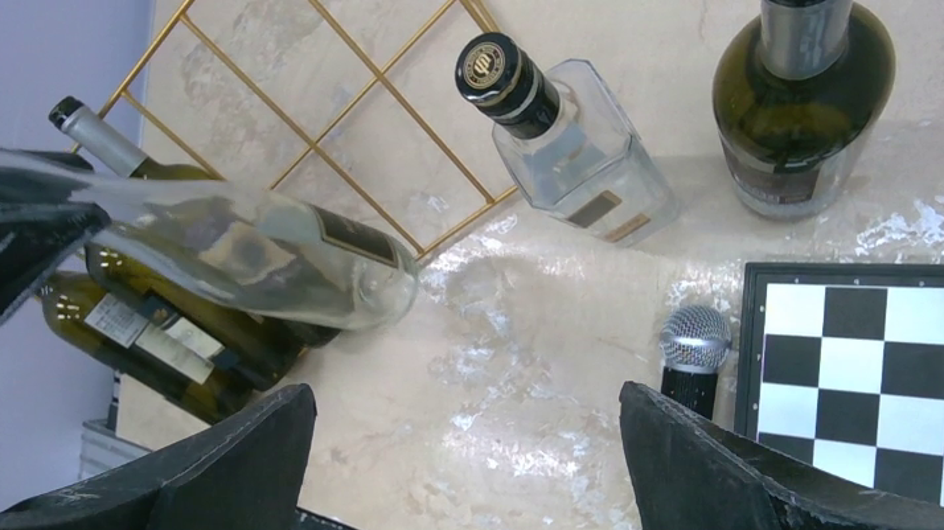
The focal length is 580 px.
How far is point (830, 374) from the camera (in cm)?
39.2
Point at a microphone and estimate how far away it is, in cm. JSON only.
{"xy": [697, 327], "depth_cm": 40.9}
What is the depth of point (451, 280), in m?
0.556
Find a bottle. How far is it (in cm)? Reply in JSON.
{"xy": [805, 66], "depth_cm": 21.9}
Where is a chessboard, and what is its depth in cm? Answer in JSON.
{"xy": [879, 356], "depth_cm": 37.9}
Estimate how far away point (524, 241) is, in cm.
52.1
